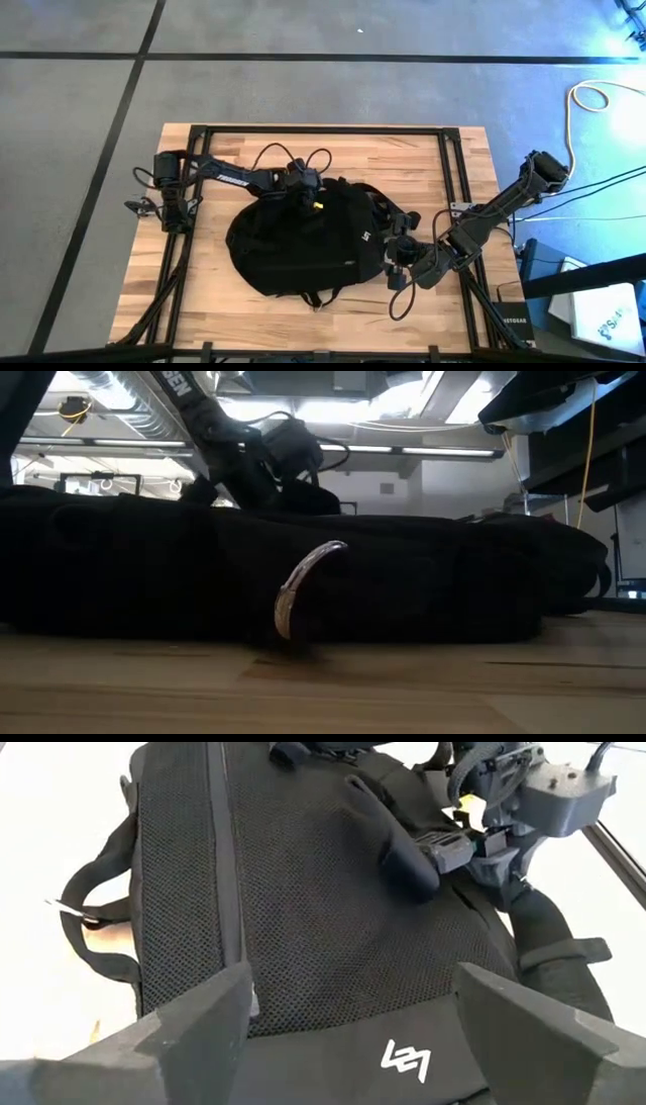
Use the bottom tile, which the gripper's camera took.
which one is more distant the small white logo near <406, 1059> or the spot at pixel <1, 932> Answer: the spot at pixel <1, 932>
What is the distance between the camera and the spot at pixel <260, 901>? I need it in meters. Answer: ~0.226 m
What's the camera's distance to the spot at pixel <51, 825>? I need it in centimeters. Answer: ~33.4 cm
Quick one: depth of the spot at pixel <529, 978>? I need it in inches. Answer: ~10.1 in
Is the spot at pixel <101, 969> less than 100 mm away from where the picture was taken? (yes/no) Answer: no
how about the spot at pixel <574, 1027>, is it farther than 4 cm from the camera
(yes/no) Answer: yes
